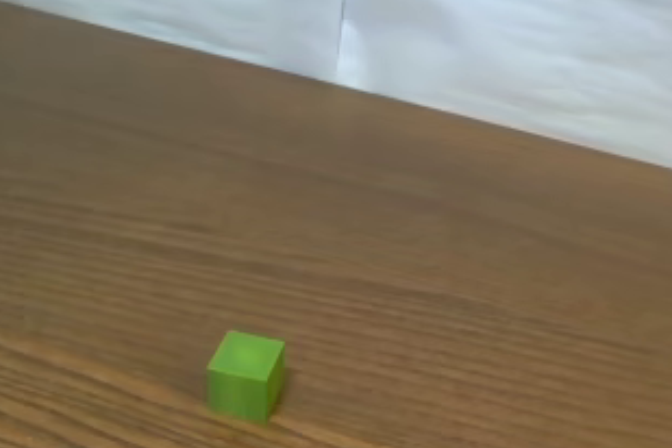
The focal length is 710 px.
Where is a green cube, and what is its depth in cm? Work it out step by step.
Pixel: (251, 357)
Opposite edges: (236, 416), (255, 336)
Span in pixels = sqrt((255 - 236)^2 + (416 - 336)^2) = 82 px
Physical span ≈ 3.6 cm
Depth = focal length * physical span / span in pixels = 710 * 3.6 / 82 = 31.2 cm
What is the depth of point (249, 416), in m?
0.312
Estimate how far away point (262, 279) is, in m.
0.395
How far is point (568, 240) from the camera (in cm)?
48.6
